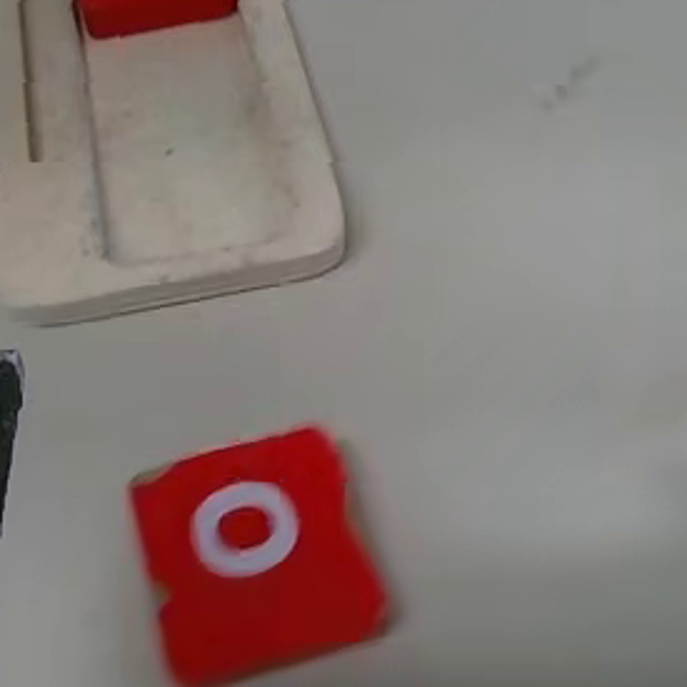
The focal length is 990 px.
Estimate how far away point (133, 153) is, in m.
0.183
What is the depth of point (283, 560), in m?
0.137
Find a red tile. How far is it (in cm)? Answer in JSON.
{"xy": [261, 568], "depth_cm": 13.6}
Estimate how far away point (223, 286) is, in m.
0.168
